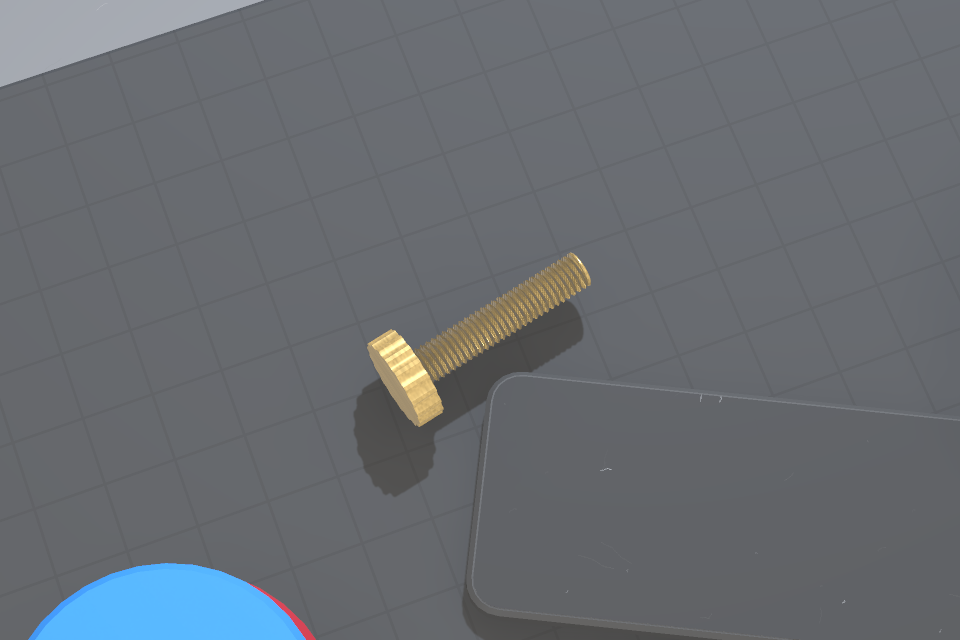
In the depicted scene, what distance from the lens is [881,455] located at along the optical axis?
723mm

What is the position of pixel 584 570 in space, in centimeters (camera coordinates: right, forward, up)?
(3.0, 71.1, -7.2)

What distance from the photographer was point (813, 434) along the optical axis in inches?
28.57

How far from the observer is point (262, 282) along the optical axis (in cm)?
75.0

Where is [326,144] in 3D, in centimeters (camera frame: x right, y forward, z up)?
(-4.8, 76.6, 5.4)

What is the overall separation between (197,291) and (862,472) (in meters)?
0.21

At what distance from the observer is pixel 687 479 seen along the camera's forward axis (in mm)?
721

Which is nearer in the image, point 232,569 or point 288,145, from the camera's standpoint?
point 232,569

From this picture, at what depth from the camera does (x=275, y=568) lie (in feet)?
2.36

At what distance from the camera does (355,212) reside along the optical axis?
2.488 feet

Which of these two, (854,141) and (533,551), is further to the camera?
(854,141)

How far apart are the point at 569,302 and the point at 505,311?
0.03 m

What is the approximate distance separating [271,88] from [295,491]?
0.431 ft

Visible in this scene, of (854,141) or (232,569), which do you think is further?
(854,141)

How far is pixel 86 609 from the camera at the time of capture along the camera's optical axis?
1.987ft

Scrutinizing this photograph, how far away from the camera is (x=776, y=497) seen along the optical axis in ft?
2.36

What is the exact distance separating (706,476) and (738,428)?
1.8 cm
